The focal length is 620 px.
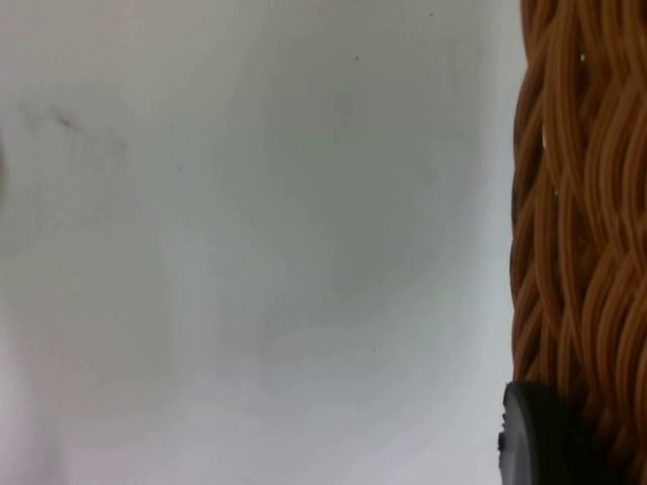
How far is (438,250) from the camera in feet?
0.969

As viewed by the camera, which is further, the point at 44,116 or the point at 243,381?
the point at 243,381

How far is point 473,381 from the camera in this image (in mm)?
324

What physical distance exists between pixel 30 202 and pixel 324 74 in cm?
11.8

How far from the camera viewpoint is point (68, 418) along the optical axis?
0.709ft

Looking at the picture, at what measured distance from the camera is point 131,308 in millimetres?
221

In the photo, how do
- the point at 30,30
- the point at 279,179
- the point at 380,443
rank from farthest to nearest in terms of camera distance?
the point at 380,443, the point at 279,179, the point at 30,30

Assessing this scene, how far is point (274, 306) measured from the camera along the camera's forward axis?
25.3 centimetres

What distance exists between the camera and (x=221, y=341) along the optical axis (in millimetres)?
243

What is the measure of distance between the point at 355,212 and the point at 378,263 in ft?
0.089

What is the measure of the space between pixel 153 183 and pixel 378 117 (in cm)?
10.0

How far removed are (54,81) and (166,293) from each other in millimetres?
80

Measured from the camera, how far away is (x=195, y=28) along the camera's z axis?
0.216 metres

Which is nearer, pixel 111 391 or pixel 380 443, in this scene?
pixel 111 391

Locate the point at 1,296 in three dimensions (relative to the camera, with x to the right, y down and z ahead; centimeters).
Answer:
(-10.3, 1.4, 19.8)

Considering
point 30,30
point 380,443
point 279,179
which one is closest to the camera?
point 30,30

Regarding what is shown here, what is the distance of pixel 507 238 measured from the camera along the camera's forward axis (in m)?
0.319

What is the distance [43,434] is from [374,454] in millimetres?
149

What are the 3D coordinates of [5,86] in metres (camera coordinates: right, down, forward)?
(-0.097, -0.051, 0.189)

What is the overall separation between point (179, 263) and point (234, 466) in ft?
0.294

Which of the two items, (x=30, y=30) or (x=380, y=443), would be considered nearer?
(x=30, y=30)

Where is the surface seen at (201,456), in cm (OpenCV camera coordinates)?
(-5.0, 8.0, 24.7)

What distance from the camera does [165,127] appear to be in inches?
8.53
